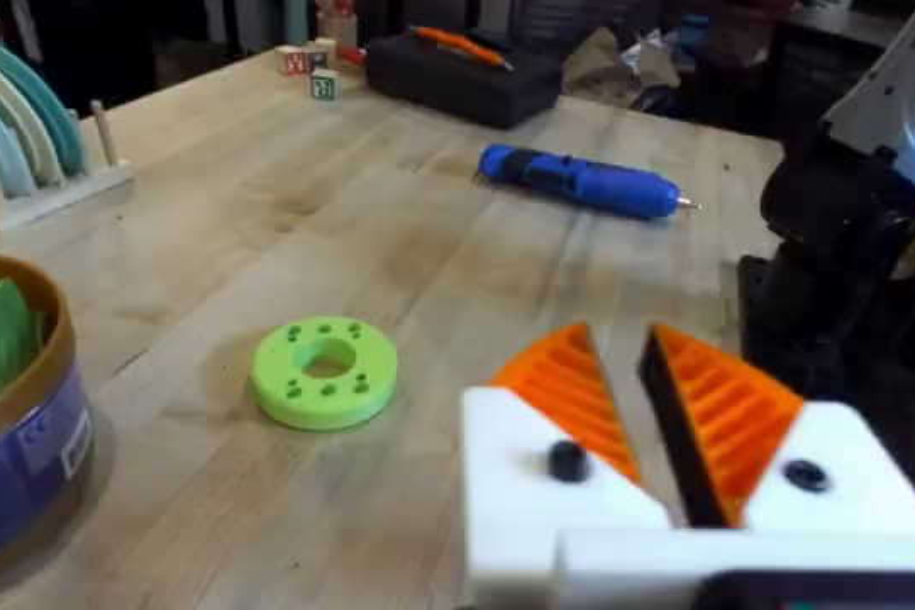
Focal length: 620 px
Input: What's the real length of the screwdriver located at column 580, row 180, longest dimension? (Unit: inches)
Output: 9.2 in
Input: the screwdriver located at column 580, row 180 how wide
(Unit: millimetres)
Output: 45 mm
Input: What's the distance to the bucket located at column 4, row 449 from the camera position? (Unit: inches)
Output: 9.2 in
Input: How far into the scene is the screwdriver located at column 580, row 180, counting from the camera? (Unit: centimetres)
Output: 61.9 cm
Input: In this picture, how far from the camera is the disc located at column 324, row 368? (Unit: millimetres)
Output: 398 mm
